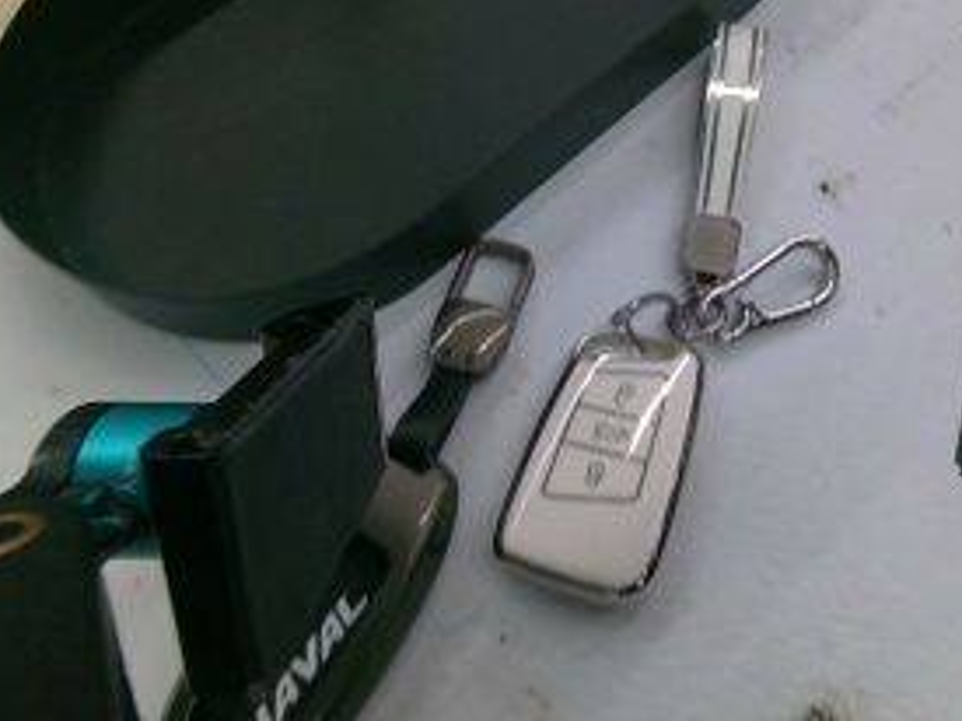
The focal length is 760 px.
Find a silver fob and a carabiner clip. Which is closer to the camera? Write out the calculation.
Silver fob: at (596, 488), depth ≈ 18.3 cm
Carabiner clip: at (725, 316), depth ≈ 21.8 cm
Comparison: 18.3 < 21.8
Closer: silver fob
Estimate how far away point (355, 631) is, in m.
0.164
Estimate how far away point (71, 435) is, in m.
0.076
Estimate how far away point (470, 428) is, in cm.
20.5
